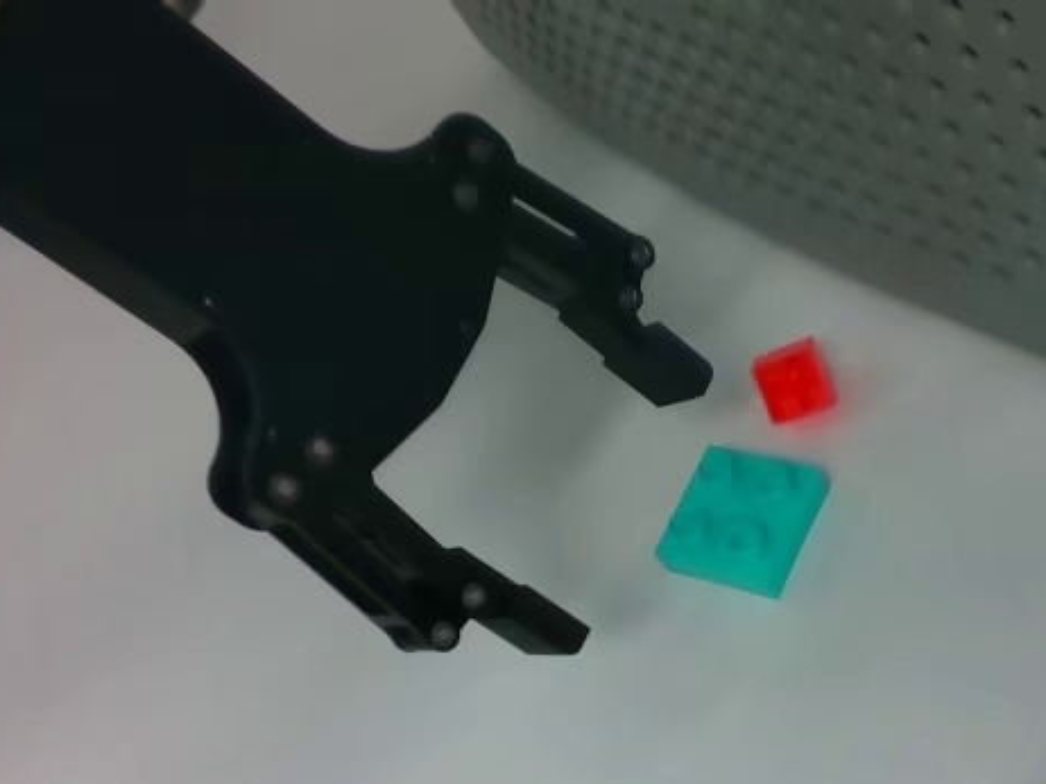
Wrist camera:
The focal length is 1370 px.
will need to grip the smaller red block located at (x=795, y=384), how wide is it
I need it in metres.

0.017 metres

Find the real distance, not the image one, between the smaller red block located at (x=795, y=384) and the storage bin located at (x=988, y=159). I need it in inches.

3.6 inches

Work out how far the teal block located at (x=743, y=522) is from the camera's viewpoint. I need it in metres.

0.315 metres

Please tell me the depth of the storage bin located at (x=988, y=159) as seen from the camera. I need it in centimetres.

24.7 centimetres

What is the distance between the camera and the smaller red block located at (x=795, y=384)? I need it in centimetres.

32.8 centimetres

